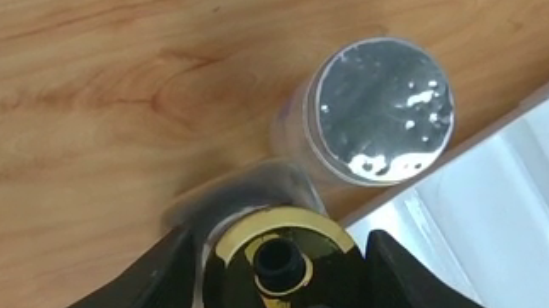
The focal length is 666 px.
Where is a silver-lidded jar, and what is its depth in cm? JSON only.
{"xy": [383, 111], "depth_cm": 25.7}
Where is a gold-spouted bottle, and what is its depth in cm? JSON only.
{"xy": [281, 290], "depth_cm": 13.3}
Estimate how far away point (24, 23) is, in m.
0.383
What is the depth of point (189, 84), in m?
0.395
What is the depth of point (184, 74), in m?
0.395
